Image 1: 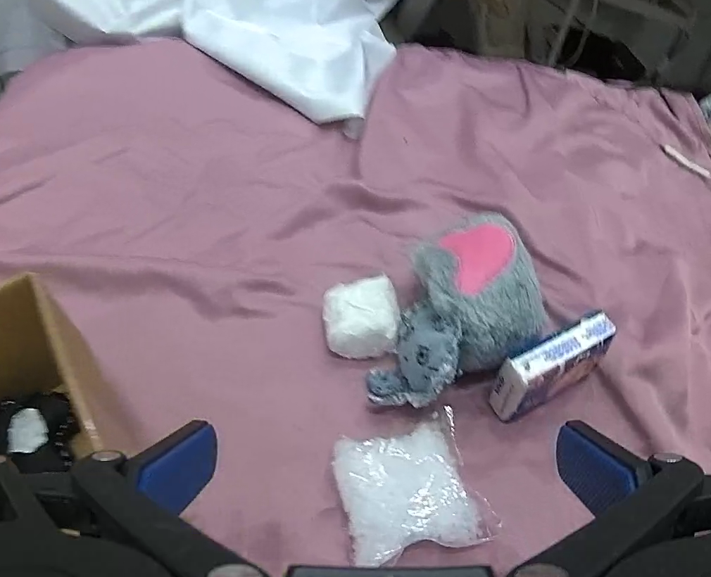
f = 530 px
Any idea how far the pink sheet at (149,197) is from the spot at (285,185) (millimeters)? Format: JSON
{"result_mm": 106}

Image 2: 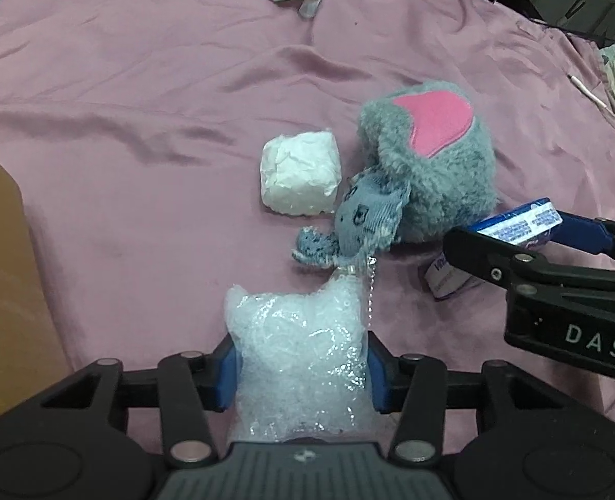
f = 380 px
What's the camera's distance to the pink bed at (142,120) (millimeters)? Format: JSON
{"result_mm": 217}

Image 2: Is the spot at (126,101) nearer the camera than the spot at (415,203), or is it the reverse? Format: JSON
{"result": "spot at (415,203)"}

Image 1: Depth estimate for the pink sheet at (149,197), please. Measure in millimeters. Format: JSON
{"result_mm": 376}

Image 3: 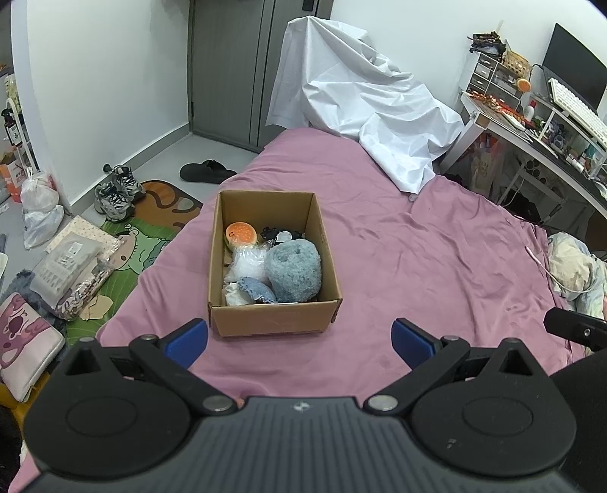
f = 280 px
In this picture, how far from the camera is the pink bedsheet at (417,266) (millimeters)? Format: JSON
{"result_mm": 490}

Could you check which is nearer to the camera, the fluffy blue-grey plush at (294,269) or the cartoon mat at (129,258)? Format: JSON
{"result": "fluffy blue-grey plush"}

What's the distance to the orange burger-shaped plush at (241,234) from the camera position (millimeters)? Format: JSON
{"result_mm": 442}

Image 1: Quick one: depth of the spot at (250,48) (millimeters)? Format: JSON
{"result_mm": 491}

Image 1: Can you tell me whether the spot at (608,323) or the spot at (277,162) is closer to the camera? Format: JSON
{"result": "spot at (608,323)"}

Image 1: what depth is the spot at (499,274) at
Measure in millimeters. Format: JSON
{"result_mm": 272}

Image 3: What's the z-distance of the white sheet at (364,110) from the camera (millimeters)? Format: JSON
{"result_mm": 808}

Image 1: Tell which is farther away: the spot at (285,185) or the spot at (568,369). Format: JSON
{"result": "spot at (285,185)"}

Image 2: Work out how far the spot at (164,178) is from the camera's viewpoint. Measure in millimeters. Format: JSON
{"result_mm": 209}

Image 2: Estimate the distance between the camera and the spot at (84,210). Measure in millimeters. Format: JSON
{"result_mm": 192}

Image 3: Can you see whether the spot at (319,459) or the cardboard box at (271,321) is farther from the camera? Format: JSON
{"result": "cardboard box at (271,321)"}

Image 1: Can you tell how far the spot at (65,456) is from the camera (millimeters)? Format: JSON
{"result_mm": 236}

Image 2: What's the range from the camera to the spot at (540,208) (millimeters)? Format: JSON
{"result_mm": 183}

